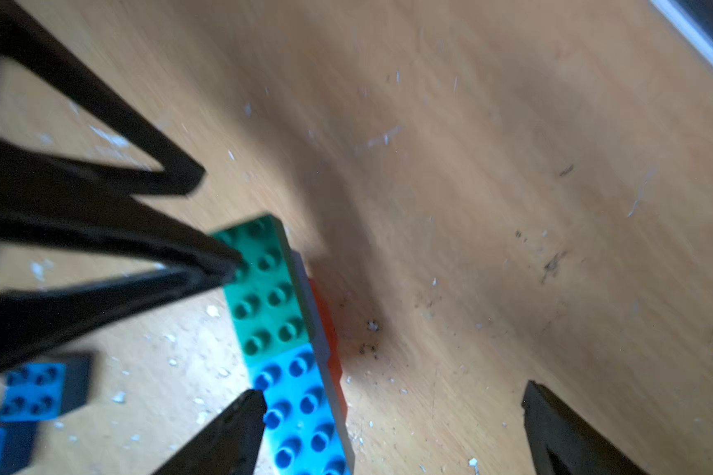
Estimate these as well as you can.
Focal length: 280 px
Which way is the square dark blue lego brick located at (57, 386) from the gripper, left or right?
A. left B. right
A
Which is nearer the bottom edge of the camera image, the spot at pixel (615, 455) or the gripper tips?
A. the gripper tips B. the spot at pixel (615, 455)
B
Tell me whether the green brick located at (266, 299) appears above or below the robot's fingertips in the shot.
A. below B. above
B
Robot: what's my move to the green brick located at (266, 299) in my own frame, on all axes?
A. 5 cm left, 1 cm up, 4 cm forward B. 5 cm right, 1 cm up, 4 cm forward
A
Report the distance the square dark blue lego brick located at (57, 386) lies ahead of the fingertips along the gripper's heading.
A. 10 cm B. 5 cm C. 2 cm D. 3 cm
B
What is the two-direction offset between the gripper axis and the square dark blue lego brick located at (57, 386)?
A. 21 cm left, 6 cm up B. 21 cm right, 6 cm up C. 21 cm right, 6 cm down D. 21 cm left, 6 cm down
D
